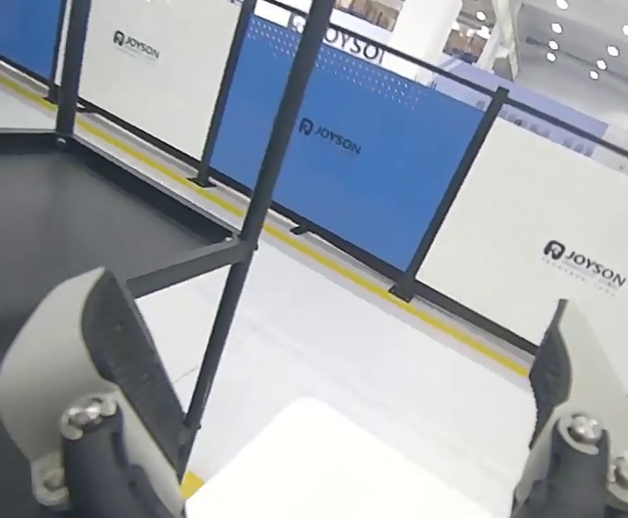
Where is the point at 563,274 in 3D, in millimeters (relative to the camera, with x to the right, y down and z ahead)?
(1244, 74, 2105)

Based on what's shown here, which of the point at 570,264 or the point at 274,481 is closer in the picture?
the point at 274,481

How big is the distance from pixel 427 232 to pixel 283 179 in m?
0.901

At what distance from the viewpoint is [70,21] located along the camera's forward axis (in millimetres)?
617

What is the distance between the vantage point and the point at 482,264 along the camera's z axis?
2268 millimetres

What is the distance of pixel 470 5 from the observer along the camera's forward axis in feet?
17.396

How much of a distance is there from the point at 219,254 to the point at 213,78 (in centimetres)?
240.9

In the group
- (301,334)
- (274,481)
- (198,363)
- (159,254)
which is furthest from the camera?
(301,334)

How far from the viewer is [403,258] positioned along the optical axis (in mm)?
2447

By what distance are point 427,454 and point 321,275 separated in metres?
1.152

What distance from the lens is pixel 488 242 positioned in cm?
223.0

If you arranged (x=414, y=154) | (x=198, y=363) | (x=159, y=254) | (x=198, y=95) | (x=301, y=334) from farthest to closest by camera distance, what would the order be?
(x=198, y=95) → (x=414, y=154) → (x=301, y=334) → (x=198, y=363) → (x=159, y=254)

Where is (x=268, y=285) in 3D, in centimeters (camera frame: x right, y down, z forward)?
(-20.6, 12.2, 205.1)

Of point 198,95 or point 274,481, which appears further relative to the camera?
point 198,95

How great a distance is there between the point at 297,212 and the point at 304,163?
29.3 centimetres

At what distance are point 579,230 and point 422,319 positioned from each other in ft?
2.890

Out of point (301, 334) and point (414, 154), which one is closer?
point (301, 334)

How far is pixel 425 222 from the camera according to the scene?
7.702ft

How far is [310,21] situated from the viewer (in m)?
0.481

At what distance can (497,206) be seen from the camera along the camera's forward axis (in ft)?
7.126

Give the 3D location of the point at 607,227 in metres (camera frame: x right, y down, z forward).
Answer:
(1.385, -0.153, 1.981)

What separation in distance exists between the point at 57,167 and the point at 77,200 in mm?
108

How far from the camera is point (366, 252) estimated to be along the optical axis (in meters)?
2.528
